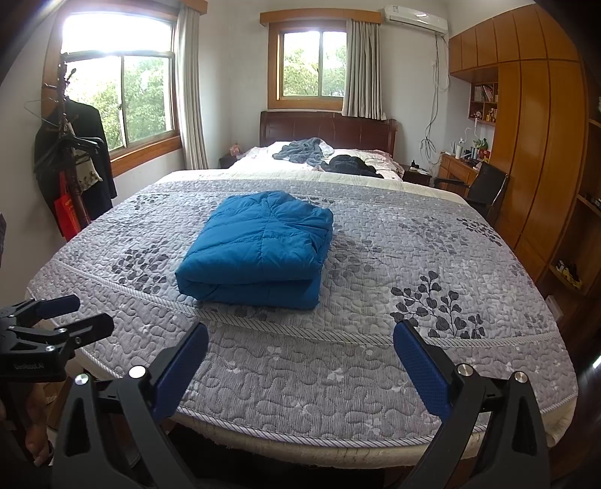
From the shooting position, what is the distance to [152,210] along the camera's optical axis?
2.108 ft

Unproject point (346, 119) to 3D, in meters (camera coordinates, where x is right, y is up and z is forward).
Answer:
(0.610, 1.824, 2.658)

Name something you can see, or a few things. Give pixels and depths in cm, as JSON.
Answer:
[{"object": "headboard", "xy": [327, 132], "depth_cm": 280.7}, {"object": "loose clothes", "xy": [304, 149], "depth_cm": 253.4}]

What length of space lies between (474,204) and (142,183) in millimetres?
2864

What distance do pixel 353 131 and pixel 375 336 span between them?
3.085 m

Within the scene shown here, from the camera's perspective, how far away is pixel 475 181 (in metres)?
1.694

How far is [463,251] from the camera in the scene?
464 mm

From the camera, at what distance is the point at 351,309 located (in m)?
0.336

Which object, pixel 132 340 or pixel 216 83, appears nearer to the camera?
pixel 132 340

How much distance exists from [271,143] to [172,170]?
1.534 meters

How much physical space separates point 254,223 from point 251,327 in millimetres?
159

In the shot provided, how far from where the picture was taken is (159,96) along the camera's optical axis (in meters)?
1.645

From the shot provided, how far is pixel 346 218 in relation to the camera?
1.877 ft

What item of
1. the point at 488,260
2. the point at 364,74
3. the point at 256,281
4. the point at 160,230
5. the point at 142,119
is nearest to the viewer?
the point at 256,281

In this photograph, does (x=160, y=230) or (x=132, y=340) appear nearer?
(x=132, y=340)

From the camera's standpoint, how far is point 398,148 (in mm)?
2818

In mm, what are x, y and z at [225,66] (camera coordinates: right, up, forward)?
(-1098, 2766, 2366)

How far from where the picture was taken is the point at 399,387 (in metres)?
0.230
